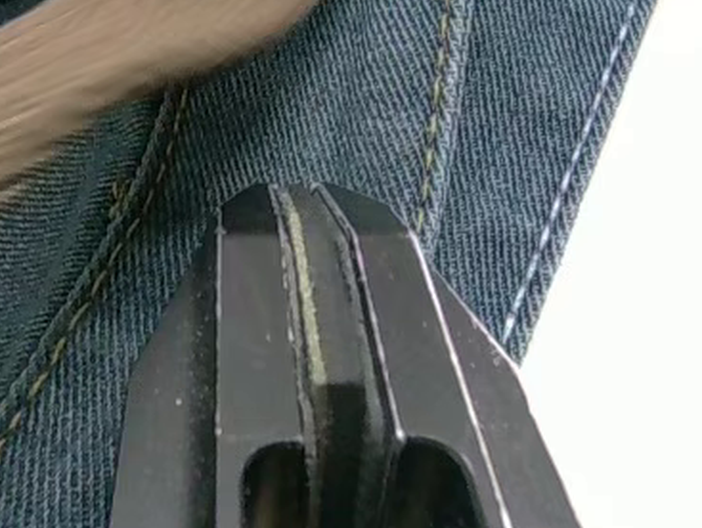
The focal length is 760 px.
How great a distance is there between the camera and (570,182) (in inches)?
3.97

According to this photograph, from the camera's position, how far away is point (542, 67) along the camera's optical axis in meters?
0.10

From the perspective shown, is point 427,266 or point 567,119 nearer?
point 427,266

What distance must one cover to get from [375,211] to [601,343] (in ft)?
0.12

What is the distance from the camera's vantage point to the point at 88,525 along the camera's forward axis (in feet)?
0.27

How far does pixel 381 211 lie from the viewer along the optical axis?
0.260ft

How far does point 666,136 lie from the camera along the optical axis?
10.9 centimetres

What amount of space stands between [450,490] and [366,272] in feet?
0.07

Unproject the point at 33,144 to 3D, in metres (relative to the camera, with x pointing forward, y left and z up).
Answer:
(0.083, 0.037, 0.014)

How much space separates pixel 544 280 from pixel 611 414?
0.057 feet

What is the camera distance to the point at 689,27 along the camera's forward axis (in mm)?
115

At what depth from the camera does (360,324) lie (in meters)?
0.07

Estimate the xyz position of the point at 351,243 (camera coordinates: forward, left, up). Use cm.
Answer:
(7.3, 0.0, 0.2)

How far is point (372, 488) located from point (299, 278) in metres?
0.02

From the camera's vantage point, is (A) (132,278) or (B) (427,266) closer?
(B) (427,266)

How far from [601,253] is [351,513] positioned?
54 millimetres

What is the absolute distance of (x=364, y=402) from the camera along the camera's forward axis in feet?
0.21

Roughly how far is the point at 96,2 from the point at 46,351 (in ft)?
0.14

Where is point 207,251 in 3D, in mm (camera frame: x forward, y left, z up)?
(71, 14, 1)

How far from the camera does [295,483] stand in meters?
0.06
